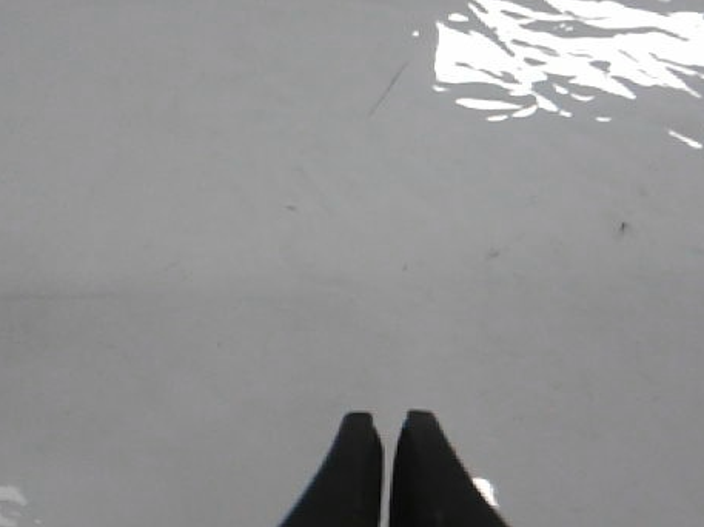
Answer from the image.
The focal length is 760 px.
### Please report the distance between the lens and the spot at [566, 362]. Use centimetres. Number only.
17.2

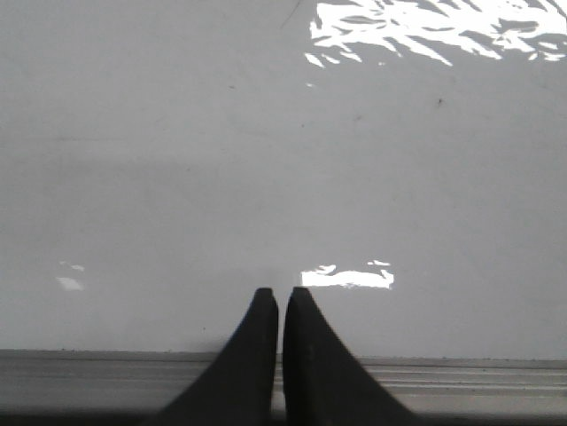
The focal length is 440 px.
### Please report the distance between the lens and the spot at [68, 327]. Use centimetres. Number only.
15.6

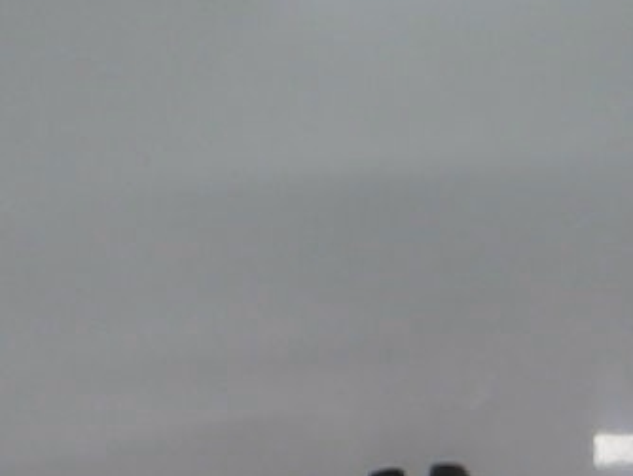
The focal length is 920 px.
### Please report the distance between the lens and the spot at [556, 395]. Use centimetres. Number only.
16.9

